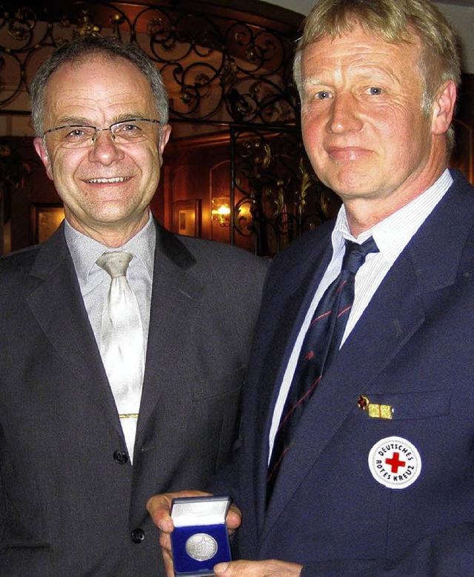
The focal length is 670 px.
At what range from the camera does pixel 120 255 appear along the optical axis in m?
1.69

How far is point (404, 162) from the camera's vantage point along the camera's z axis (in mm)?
1351

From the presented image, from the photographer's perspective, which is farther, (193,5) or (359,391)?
(193,5)

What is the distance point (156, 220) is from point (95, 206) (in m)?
0.31

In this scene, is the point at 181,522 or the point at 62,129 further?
the point at 62,129

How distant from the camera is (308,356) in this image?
1.37m

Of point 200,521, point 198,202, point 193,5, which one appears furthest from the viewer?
point 198,202

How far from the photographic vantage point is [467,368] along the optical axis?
1.12 meters

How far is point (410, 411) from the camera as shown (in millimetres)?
1142

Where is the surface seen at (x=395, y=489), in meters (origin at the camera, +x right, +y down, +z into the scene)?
(0.27, 0.34, 1.15)

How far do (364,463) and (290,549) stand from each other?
24cm

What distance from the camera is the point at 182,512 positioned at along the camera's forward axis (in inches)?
47.4

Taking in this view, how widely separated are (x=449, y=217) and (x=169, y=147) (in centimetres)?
678

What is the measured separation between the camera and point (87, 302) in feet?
5.47

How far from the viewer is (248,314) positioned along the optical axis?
5.89 feet

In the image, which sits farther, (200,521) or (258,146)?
(258,146)

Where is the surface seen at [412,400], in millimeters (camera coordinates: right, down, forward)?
(301, 192, 1145)

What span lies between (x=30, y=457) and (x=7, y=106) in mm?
6726

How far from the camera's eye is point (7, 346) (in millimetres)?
1593

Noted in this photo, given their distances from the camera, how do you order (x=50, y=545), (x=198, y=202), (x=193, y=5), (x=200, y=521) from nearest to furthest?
1. (x=200, y=521)
2. (x=50, y=545)
3. (x=193, y=5)
4. (x=198, y=202)

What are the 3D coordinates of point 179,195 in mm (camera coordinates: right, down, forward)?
(-644, -1043, 7508)

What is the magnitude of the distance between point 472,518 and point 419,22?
960 millimetres

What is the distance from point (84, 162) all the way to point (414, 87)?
80 centimetres
